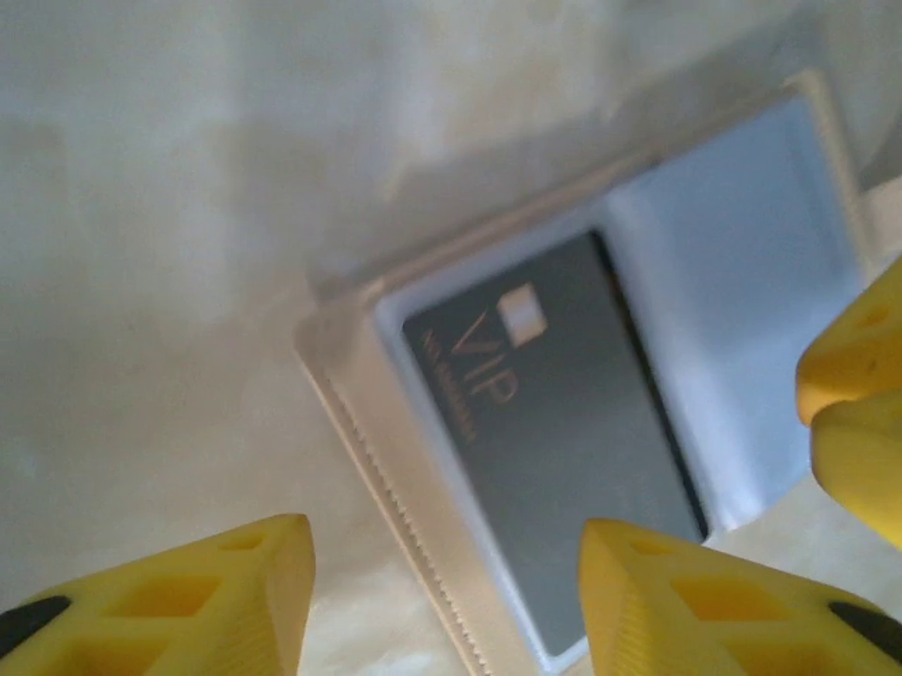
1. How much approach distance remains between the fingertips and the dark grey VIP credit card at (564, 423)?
3.8 cm
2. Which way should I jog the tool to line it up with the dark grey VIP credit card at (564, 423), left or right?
right
